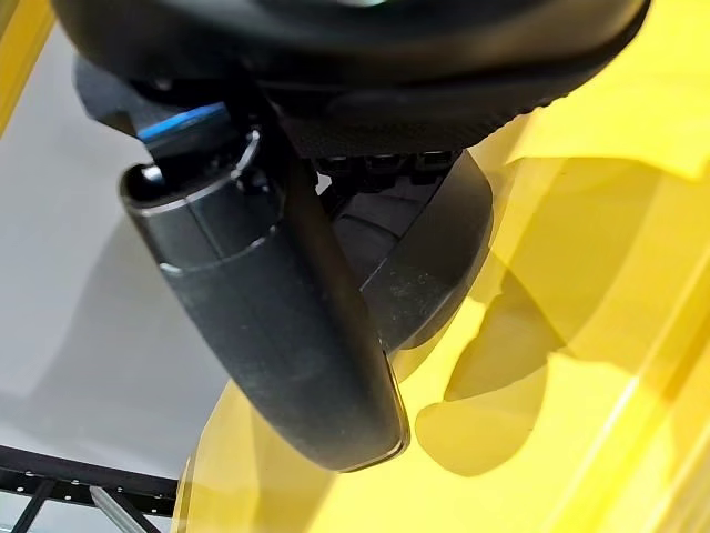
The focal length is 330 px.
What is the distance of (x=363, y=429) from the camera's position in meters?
0.08

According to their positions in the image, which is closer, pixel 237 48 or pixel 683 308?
pixel 237 48

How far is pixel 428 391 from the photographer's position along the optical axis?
161mm

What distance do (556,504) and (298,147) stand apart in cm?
12.3

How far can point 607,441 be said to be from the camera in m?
0.10

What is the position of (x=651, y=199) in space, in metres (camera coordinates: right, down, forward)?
(0.101, -0.026, 0.114)

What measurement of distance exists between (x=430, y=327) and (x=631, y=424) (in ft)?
0.28

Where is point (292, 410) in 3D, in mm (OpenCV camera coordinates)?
(-13, 27, 69)

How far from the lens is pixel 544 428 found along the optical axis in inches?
4.46

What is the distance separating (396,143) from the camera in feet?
0.21

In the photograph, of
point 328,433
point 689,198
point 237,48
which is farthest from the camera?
point 689,198

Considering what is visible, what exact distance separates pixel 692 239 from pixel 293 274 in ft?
0.39

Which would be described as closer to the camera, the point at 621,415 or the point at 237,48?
the point at 237,48

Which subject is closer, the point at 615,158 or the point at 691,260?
the point at 691,260

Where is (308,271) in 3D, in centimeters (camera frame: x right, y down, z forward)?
(-0.8, -0.1, 5.6)

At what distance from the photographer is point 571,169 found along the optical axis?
146 mm

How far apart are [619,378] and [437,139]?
0.305 feet

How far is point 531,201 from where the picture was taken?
0.511ft

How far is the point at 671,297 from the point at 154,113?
133 mm

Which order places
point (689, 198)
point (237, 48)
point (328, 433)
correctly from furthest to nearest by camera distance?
point (689, 198) > point (328, 433) > point (237, 48)

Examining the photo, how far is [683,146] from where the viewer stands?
4.39 inches

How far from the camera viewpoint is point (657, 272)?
103 millimetres

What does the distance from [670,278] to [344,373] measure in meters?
0.10
